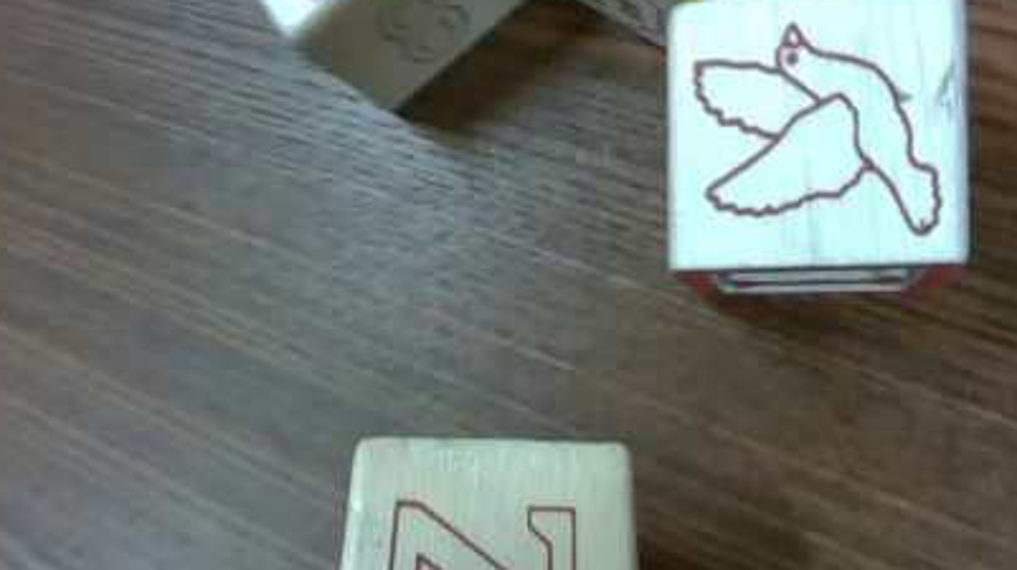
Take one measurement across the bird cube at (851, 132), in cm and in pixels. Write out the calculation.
Actual size ≈ 2.9 cm
Endpoints: (671, 134), (968, 131)
Size in pixels = √((968 - 671)² + (134 - 131)²) = 297 px
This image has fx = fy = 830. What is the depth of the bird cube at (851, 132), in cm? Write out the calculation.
Distance = focal length · actual size / size in pixels = 830 · 2.9 / 297 = 8.1 cm
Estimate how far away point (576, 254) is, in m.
0.125
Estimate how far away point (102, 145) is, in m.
0.160
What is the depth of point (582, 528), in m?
0.084
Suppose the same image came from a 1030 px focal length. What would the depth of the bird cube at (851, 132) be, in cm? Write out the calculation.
Distance = focal length · actual size / size in pixels = 1030 · 2.9 / 297 = 10.1 cm
